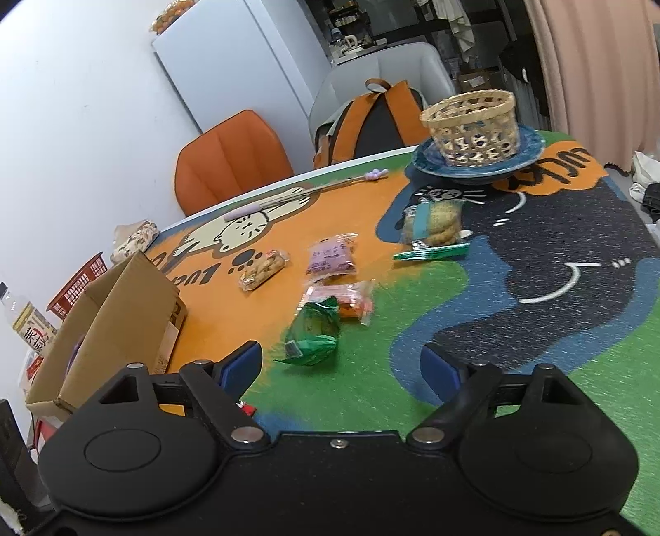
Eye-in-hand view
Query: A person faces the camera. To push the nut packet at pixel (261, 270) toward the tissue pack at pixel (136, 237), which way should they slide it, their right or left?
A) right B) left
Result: A) right
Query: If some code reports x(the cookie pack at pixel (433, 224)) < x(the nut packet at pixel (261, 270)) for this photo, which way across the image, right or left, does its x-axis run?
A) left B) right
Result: A) left
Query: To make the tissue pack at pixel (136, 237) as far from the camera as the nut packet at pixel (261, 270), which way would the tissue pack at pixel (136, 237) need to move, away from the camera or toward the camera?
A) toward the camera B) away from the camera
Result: A) toward the camera
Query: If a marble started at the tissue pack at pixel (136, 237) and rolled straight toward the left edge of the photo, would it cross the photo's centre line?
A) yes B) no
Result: B) no
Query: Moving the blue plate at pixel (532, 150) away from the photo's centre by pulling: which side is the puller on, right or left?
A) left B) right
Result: B) right
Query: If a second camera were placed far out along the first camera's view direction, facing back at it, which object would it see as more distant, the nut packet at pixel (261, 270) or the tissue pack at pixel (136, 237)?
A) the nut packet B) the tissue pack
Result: A) the nut packet
